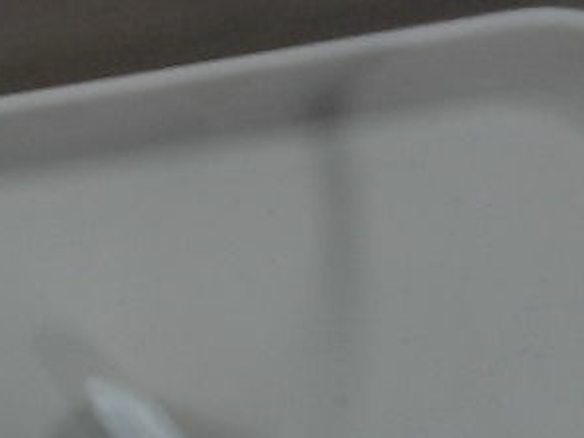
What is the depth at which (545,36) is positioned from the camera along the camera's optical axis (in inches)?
6.07

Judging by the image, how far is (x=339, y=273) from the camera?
15.6 centimetres

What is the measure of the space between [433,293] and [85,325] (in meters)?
0.059

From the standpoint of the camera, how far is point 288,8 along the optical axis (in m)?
0.158

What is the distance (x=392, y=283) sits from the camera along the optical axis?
0.157m

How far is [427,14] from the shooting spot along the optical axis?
0.526 ft

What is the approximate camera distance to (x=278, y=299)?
0.508 feet

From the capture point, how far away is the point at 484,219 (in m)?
0.159

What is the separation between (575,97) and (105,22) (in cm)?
7.9

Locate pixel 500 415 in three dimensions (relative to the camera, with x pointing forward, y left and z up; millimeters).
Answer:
(158, -35, -33)

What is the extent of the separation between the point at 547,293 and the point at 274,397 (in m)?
0.049

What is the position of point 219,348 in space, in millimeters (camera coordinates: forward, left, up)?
(154, 12, -22)

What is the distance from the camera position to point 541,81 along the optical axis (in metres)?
0.157

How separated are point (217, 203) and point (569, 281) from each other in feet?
0.200

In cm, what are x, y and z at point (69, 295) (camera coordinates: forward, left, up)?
(15.1, 3.7, -1.3)

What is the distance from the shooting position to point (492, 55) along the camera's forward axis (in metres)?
0.155

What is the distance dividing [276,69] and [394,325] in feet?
0.155
